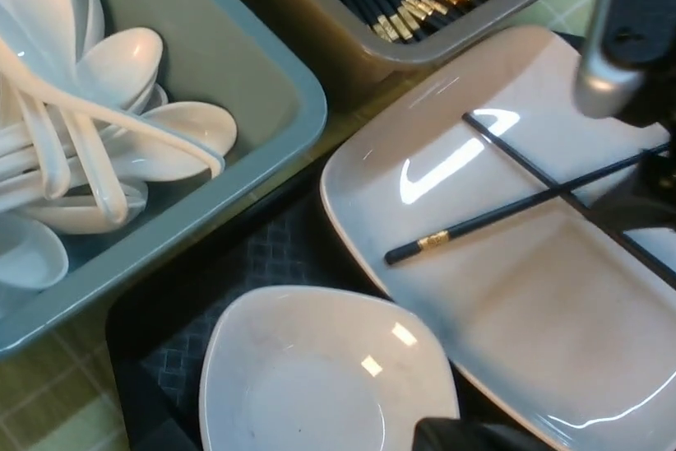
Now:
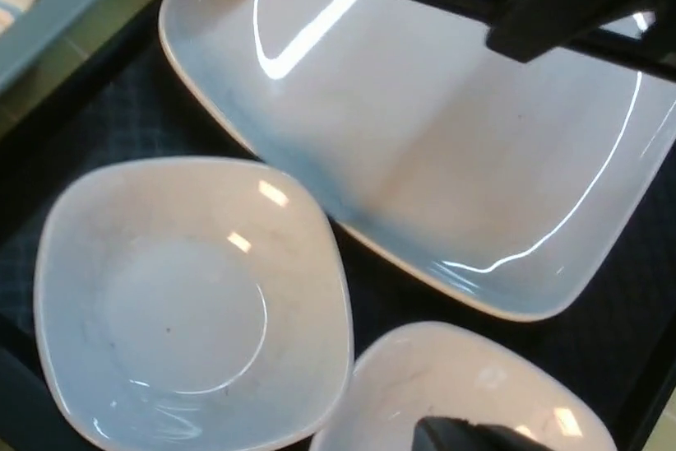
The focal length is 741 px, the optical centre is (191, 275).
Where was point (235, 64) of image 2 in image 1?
[377, 219]
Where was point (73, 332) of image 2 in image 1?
[226, 416]
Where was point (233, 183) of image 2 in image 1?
[372, 317]
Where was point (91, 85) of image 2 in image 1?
[259, 220]
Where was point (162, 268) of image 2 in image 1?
[300, 377]
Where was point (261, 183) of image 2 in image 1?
[395, 321]
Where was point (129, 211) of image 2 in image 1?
[281, 325]
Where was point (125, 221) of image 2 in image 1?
[277, 333]
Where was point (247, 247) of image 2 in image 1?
[376, 372]
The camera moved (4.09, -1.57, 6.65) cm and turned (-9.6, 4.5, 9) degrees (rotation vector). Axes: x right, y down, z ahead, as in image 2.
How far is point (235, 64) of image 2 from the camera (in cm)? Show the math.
Match in image 1: (377, 219)
Lens distortion: small
Corrected for the turn = (377, 219) rotated by (9.6, -4.5, -9) degrees = (300, 69)
Parallax in x = 300 - 235 = 65 px
Pixels from centre = 300 - 191 = 109 px
Depth = (focal length · move right - pixels from centre · move ahead) / parallax = (741 · 4.09 - 109 · 6.65) / 65 = (3030.69 - 724.85) / 65 = 2305.84 / 65 = 35.5 cm
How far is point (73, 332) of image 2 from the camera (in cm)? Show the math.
Match in image 1: (226, 416)
Lens distortion: small
Corrected for the turn = (226, 416) rotated by (9.6, -4.5, -9) degrees = (179, 288)
Parallax in x = 179 - 73 = 106 px
Pixels from centre = 179 - 191 = -12 px
Depth = (focal length · move right - pixels from centre · move ahead) / parallax = (741 · 4.09 - (-12) · 6.65) / 106 = (3030.69 - (-79.8)) / 106 = 3110.49 / 106 = 29.3 cm
